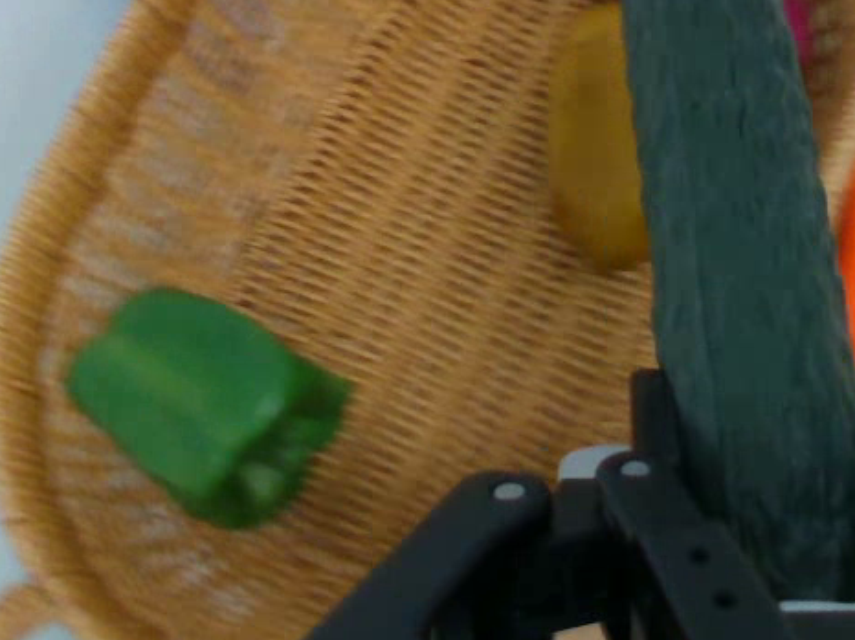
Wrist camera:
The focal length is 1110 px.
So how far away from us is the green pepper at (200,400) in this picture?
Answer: 35.7cm.
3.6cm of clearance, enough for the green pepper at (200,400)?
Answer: No.
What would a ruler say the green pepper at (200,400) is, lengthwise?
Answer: 8.4cm.
